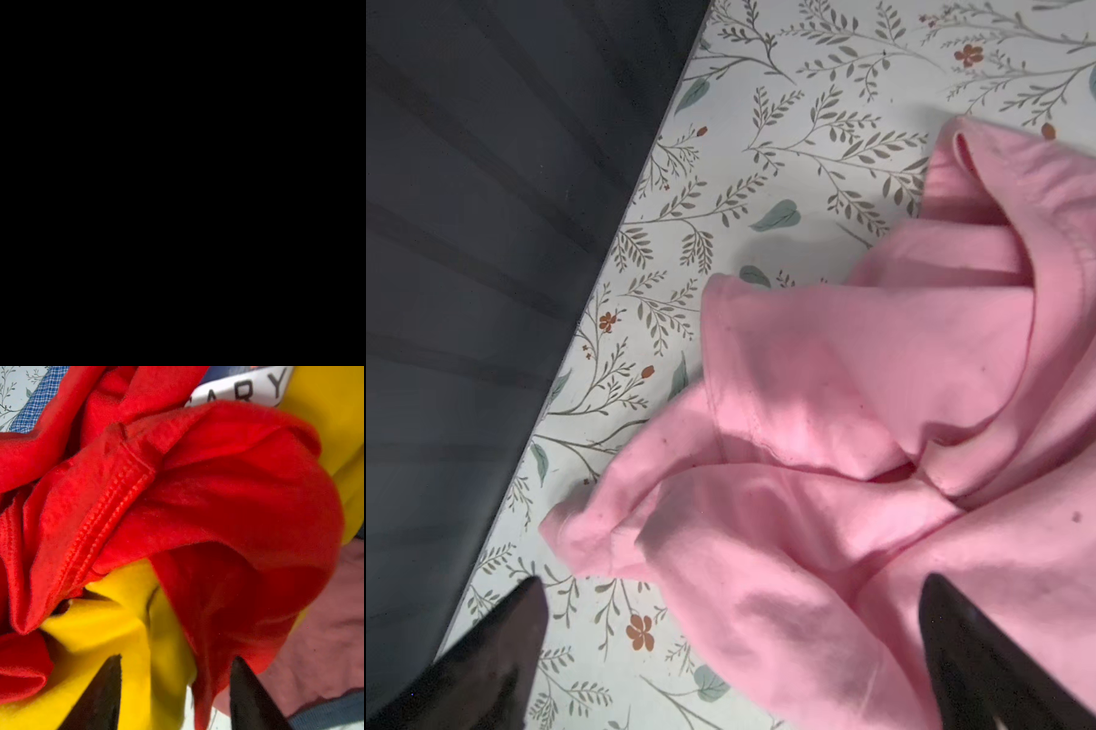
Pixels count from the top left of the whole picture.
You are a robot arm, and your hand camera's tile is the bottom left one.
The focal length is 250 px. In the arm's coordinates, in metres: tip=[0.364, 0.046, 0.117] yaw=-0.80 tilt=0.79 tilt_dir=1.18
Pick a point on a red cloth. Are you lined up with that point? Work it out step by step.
Red cloth: pixel (179, 485)
Going straight down, the gripper lands at: (172, 669)
Gap right in the image ≈ 0.004 m
Gap up in the image ≈ 0.070 m
Image right, in the arm's axes = (cos(yaw), sin(yaw)) = (cos(-0.80), sin(-0.80)) = (0.697, -0.717)
Image up, in the arm's axes = (-sin(yaw), cos(yaw)) = (0.717, 0.697)
Move = gap right × image right + gap up × image up = 0.004 × (0.697, -0.717) + 0.070 × (0.717, 0.697) = (0.053, 0.046) m
Target = tip + move = (0.364, 0.046) + (0.053, 0.046) = (0.417, 0.092) m
Length of the move = √(0.053² + 0.046²) = 0.070 m
Lined up (within 0.02 m)? 0.070 ≥ 0.02, so no
